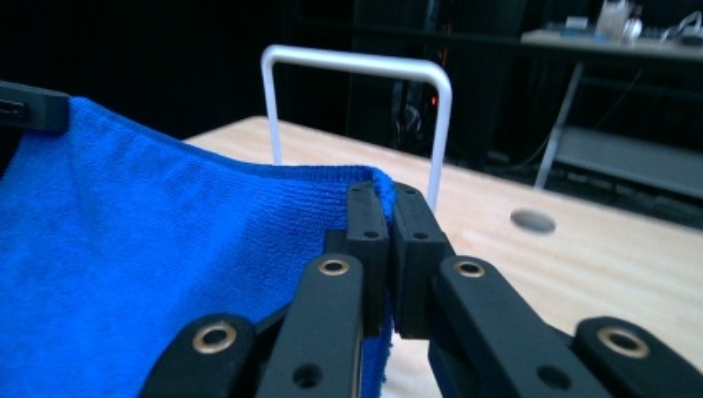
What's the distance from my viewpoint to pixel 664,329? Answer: Estimated at 29.2 cm.
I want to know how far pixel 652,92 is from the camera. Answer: I'd estimate 152.2 cm.
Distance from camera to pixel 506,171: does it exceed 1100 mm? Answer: yes
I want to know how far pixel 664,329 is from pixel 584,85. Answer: About 164.9 cm apart.
